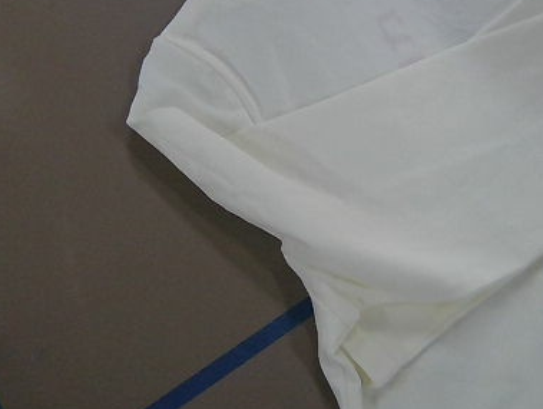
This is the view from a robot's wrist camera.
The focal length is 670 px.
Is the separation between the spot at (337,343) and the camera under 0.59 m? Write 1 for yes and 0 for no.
1
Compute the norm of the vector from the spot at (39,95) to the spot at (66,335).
about 0.146 m
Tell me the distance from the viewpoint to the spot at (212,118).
about 0.408 m
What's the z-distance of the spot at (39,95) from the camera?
about 0.412 m
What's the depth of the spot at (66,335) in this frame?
about 0.374 m
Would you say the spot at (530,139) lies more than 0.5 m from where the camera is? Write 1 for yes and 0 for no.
0
